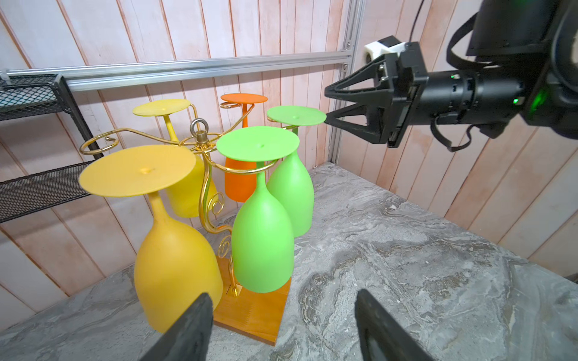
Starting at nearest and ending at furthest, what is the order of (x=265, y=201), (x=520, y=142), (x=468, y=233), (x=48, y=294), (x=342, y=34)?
1. (x=265, y=201)
2. (x=48, y=294)
3. (x=520, y=142)
4. (x=468, y=233)
5. (x=342, y=34)

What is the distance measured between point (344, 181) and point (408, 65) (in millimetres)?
552

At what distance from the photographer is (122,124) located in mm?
382

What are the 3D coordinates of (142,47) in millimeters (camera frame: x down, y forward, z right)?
(-233, 368, -256)

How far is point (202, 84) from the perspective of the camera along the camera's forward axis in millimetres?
456

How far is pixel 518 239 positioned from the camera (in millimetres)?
538

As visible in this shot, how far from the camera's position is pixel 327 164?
83.3 centimetres

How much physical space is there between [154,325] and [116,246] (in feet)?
1.177

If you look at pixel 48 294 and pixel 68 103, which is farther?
pixel 48 294

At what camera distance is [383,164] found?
742 mm

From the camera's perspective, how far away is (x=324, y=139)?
32.44 inches

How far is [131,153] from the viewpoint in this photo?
0.556ft

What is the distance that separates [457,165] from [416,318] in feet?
1.418

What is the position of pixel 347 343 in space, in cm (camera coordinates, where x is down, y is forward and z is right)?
(26.1, 35.5, 11.3)

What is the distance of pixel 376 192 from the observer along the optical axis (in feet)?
2.271

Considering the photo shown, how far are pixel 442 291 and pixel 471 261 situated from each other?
0.132 meters

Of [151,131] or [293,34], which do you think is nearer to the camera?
[151,131]

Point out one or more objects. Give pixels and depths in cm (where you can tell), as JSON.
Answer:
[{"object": "green glass", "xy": [290, 193]}, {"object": "rack", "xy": [253, 313], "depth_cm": 37.4}]
